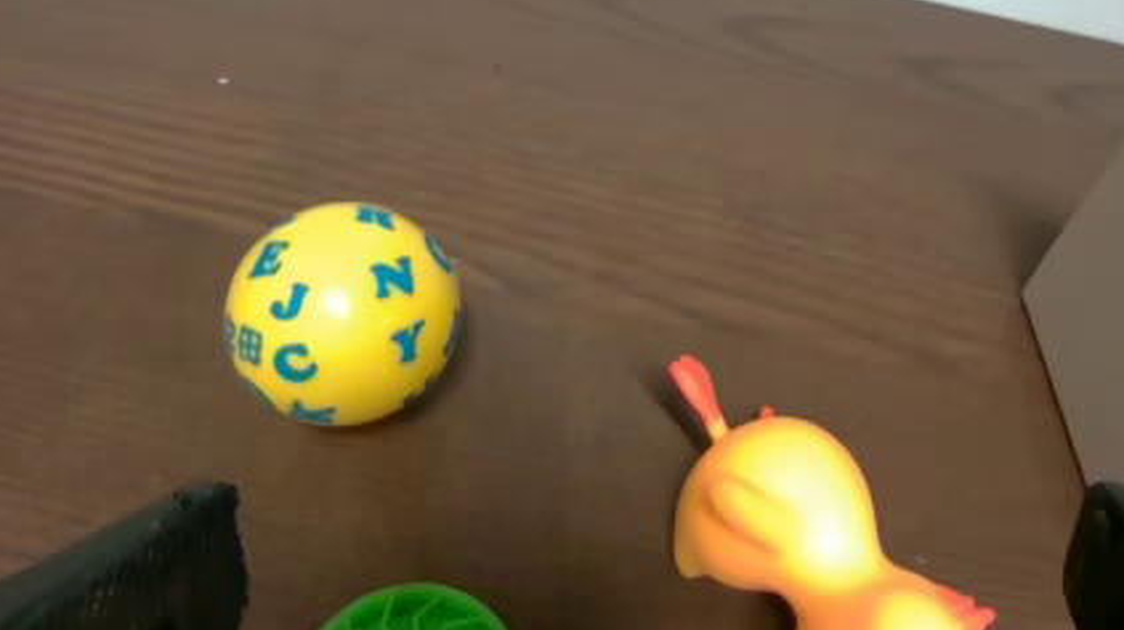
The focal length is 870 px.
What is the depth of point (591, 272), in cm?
33.8
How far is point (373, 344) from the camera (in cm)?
23.1
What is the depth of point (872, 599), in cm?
20.8
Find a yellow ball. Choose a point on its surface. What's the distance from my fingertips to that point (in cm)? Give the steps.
Where the fingertips would meet: pixel (634, 531), depth ≈ 9.5 cm
Yellow ball: pixel (346, 285), depth ≈ 22.9 cm
Forward = object depth - fingertip depth = 22.9 - 9.5 = 13.4 cm
Right of the fingertips ≈ -7.8 cm
Down from the fingertips ≈ -1.8 cm
Total distance = √(forward² + right² + down²) = √(13.4² + (-7.8)² + (-1.8)²) = 15.6 cm
